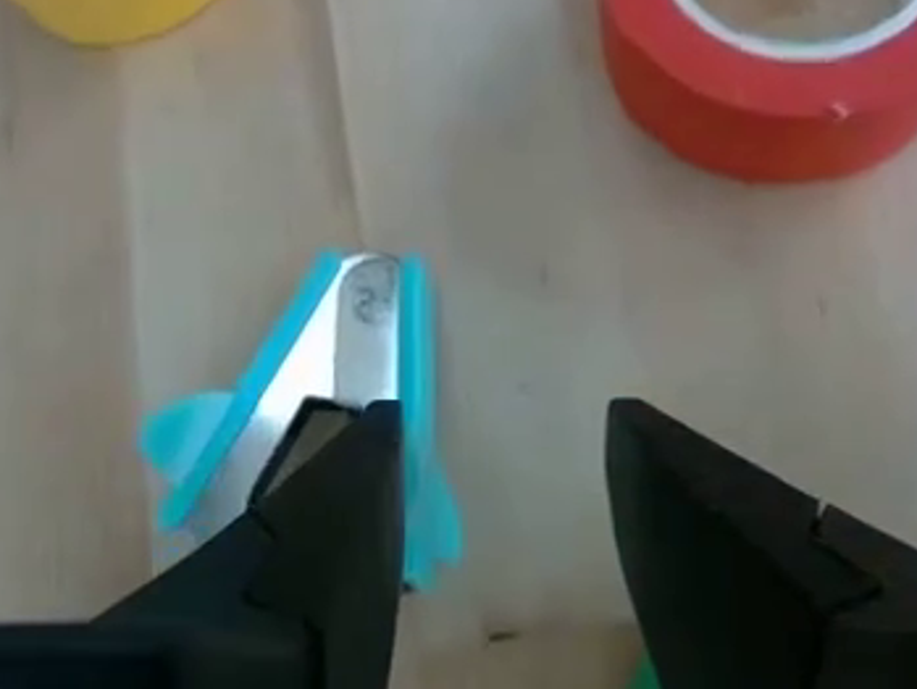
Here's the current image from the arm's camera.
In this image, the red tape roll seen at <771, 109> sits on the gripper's right.
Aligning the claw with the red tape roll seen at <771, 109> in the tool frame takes 1.4 in right and 1.5 in up.
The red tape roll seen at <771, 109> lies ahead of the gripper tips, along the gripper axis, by 1.1 in.
